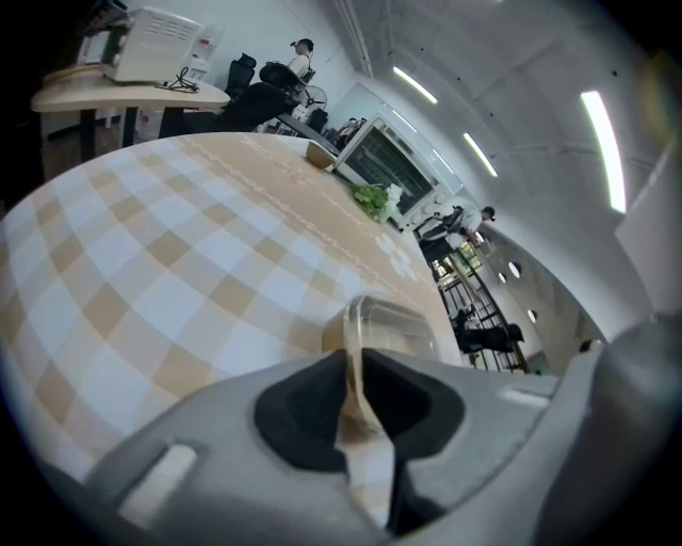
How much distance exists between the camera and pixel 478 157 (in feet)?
10.598

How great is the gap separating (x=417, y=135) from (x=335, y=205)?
16.602 feet

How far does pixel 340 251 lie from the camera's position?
262mm

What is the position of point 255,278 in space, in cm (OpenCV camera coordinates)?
(-8.3, 0.7, 13.4)

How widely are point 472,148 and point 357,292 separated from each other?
18.831 ft

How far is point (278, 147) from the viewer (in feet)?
1.205

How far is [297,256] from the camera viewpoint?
188mm

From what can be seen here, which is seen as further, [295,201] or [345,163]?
[345,163]

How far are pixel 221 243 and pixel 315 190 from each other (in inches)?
10.85

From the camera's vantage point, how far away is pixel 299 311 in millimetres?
148

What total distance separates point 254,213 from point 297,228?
6.3cm

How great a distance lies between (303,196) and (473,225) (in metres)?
2.874

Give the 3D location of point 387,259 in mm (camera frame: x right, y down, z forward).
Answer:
(98, -27, 385)

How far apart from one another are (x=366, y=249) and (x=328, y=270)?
147mm

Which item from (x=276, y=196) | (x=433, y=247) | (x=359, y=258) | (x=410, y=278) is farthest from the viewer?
(x=433, y=247)

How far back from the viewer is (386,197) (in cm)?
47.6

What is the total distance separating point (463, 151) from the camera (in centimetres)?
332.3

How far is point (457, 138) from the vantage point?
10.361 feet

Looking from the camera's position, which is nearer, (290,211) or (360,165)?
(290,211)

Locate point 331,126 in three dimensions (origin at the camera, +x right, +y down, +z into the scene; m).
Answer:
(-0.440, -4.144, 3.688)

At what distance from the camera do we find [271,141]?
1.201 feet

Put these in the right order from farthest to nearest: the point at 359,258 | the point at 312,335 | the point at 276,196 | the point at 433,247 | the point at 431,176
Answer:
the point at 433,247
the point at 431,176
the point at 359,258
the point at 276,196
the point at 312,335

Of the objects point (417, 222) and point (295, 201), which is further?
point (417, 222)
